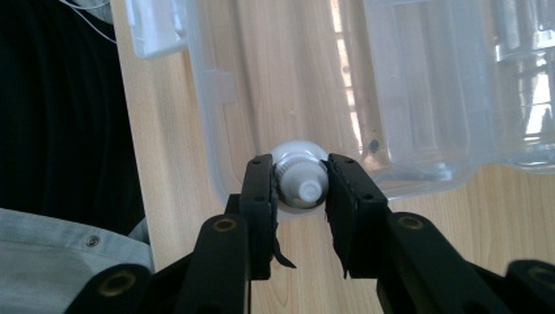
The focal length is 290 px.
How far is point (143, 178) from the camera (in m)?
0.272
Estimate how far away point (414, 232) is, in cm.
6.6
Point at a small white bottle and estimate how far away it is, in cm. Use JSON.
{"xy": [301, 173], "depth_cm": 9.6}
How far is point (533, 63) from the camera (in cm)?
30.9
